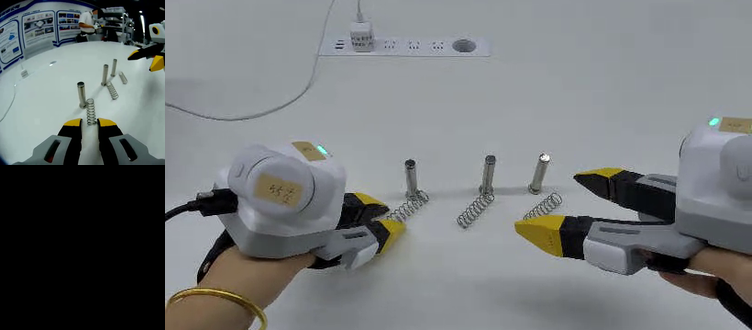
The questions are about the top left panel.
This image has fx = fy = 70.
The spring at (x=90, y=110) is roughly 1.7 centimeters across.
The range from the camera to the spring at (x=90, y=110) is 14.0 centimeters.
